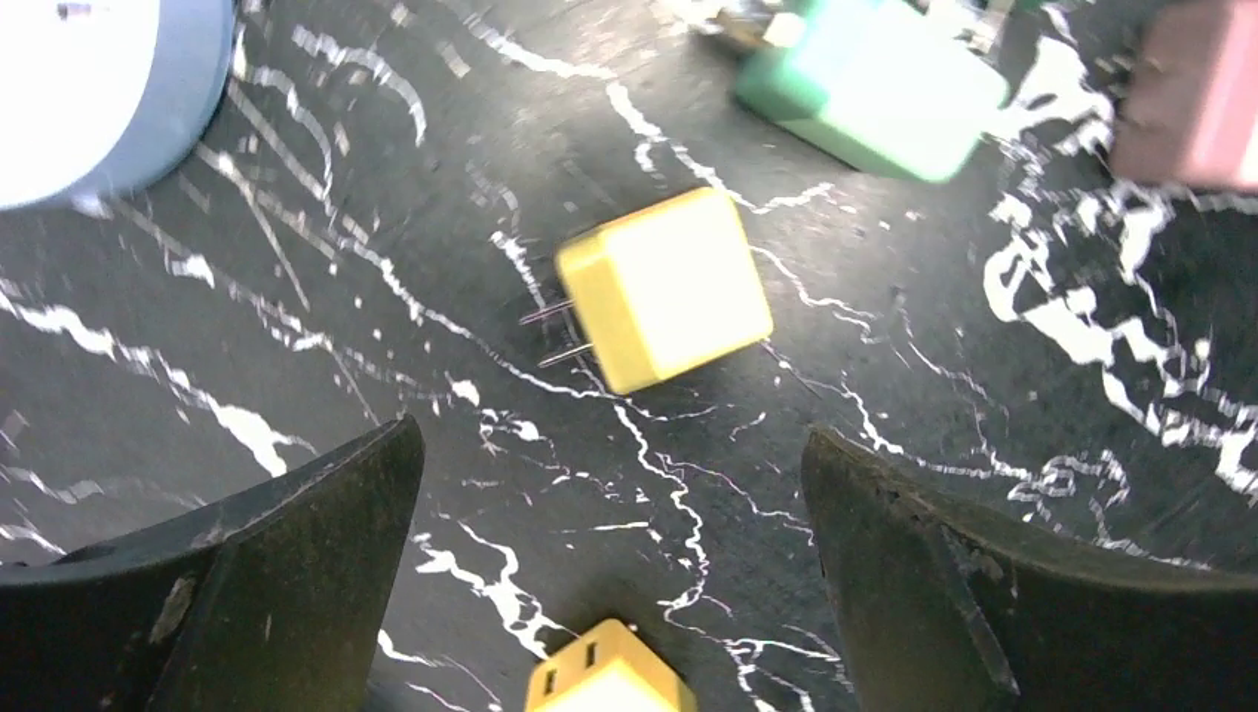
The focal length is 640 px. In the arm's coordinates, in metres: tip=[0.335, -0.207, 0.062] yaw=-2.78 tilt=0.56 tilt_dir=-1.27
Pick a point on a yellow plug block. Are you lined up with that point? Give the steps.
Yellow plug block: at (604, 675)
Going straight down, the gripper lands at: (603, 373)
Offset right in the picture ≈ -0.001 m
Offset up in the picture ≈ -0.091 m
Picture right, in the arm's axes = (cos(yaw), sin(yaw)) = (cos(-2.78), sin(-2.78)) = (-0.935, -0.354)
Picture up, in the arm's axes = (-sin(yaw), cos(yaw)) = (0.354, -0.935)
Move = offset right × picture right + offset up × picture up = -0.001 × (-0.935, -0.354) + (-0.091) × (0.354, -0.935) = (-0.031, 0.085) m
New position = tip + move = (0.335, -0.207) + (-0.031, 0.085) = (0.304, -0.122) m
Length of the move = √((-0.031)² + 0.085²) = 0.090 m
Lined up (within 0.02 m)? 0.090 ≥ 0.02, so no
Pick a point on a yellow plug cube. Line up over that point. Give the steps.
Yellow plug cube: at (657, 273)
Going straight down, the gripper lands at: (603, 373)
Offset right in the picture ≈ 0.013 m
Offset up in the picture ≈ 0.035 m
Picture right, in the arm's axes = (cos(yaw), sin(yaw)) = (cos(-2.78), sin(-2.78)) = (-0.935, -0.354)
Picture up, in the arm's axes = (-sin(yaw), cos(yaw)) = (0.354, -0.935)
Move = offset right × picture right + offset up × picture up = 0.013 × (-0.935, -0.354) + 0.035 × (0.354, -0.935) = (0.000, -0.037) m
New position = tip + move = (0.335, -0.207) + (0.000, -0.037) = (0.335, -0.244) m
Length of the move = √(0.000² + (-0.037)²) = 0.037 m
Already lined up (within 0.02 m)? 0.037 ≥ 0.02, so no
